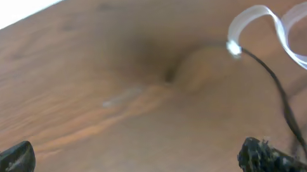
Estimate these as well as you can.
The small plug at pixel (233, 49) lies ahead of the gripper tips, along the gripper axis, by 31.4cm.
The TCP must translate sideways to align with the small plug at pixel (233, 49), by 19.0cm right.
